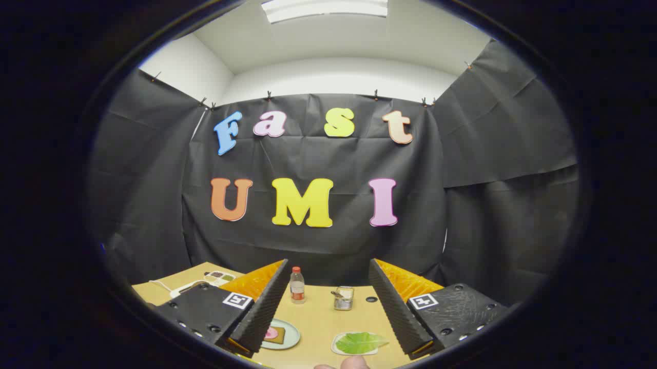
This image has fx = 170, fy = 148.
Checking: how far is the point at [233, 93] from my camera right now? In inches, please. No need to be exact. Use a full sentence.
From the look of it, the point at [233, 93] is 44 inches from the camera.
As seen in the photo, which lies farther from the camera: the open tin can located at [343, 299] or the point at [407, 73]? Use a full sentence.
Checking the open tin can located at [343, 299] against the point at [407, 73], the farther from the camera turns out to be the point at [407, 73].
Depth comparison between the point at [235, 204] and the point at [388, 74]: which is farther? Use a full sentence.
Of the point at [235, 204] and the point at [388, 74], the one with the larger depth is the point at [388, 74].
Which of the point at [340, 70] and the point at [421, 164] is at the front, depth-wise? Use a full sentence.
Depth-wise, of the point at [340, 70] and the point at [421, 164], the nearer is the point at [421, 164].
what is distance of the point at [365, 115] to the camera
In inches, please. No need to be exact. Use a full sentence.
Measured from the camera, the point at [365, 115] is 40 inches away.
